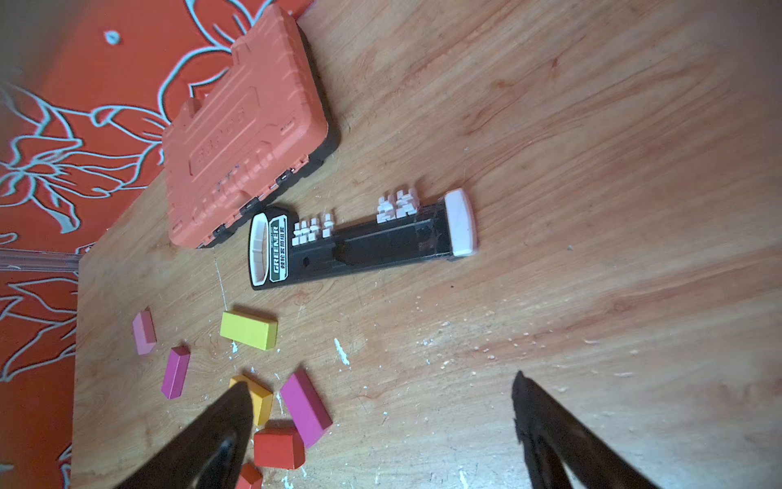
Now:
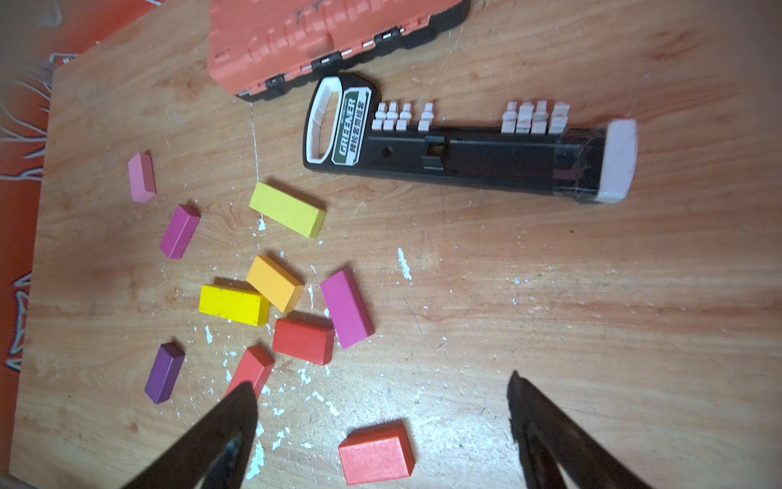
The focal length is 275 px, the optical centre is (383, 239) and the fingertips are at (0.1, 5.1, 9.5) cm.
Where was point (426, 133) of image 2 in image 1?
[329, 238]
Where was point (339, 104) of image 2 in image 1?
[267, 233]
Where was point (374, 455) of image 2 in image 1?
out of view
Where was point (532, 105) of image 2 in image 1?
[393, 196]
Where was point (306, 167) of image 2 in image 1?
[255, 289]
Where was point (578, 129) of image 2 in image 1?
[428, 206]
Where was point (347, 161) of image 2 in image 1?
[280, 277]
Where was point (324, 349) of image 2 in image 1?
[293, 452]
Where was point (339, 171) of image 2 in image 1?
[279, 285]
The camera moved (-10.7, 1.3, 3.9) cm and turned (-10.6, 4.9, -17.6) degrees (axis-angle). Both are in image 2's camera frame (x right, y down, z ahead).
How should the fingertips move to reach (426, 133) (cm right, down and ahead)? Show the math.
Same point in image 1: (329, 238)
Lens distortion: small
Without the rotation = (329, 238) rotated by (10.6, -4.9, 17.6) degrees = (314, 166)
Disparity in x = 314 - 426 = -112 px
Pixels from centre = 314 - 383 = -69 px
Depth = (focal length * move right - pixels from centre * move ahead) / disparity = (275 * (-10.7) - (-69) * 3.9) / (-112) = (-2942.5 - (-269.1)) / (-112) = -2673.4 / (-112) = 23.9 cm
Right of the camera ~ 3.8 cm
Down from the camera ~ -8.6 cm
Offset = (right, down, depth) - fingertips = (3.8, -8.6, 23.9) - (0.1, 5.1, 9.5) = (3.7, -13.7, 14.4) cm
Between the fingers? no
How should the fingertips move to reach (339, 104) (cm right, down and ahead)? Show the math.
Same point in image 1: (267, 233)
Lens distortion: small
Without the rotation = (267, 233) rotated by (10.6, -4.9, 17.6) degrees = (250, 139)
Disparity in x = 250 - 339 = -89 px
Pixels from centre = 250 - 383 = -133 px
Depth = (focal length * move right - pixels from centre * move ahead) / disparity = (275 * (-10.7) - (-133) * 3.9) / (-89) = (-2942.5 - (-518.7)) / (-89) = -2423.8 / (-89) = 27.2 cm
Right of the camera ~ -4.4 cm
Down from the camera ~ -12.4 cm
Offset = (right, down, depth) - fingertips = (-4.4, -12.4, 27.2) - (0.1, 5.1, 9.5) = (-4.5, -17.5, 17.7) cm
Between the fingers? no
